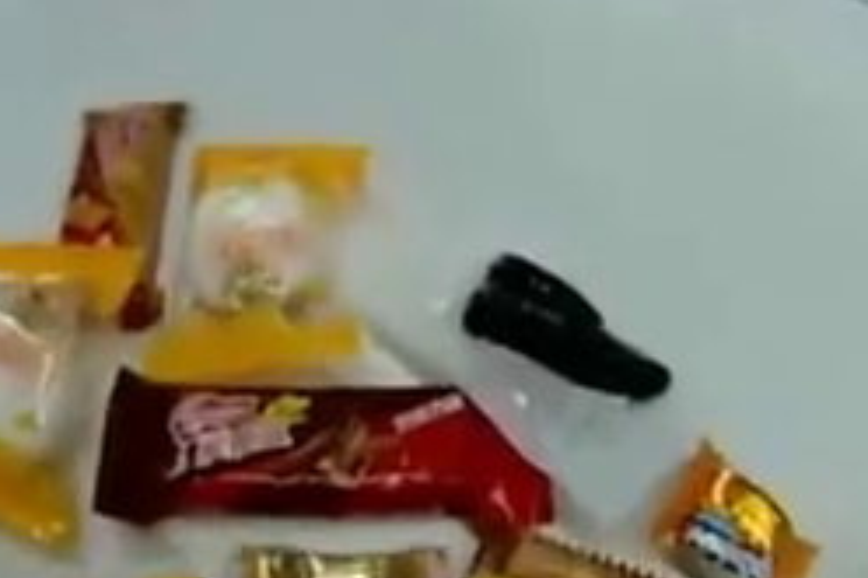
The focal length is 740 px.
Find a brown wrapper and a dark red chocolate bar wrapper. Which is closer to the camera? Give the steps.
Brown wrapper: at (127, 152), depth: about 20.5 cm
Dark red chocolate bar wrapper: at (180, 450), depth: about 15.1 cm
Comparison: 15.1 < 20.5
Closer to the camera: dark red chocolate bar wrapper
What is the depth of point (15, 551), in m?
0.149
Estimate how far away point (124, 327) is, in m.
0.170
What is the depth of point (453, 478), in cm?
14.4
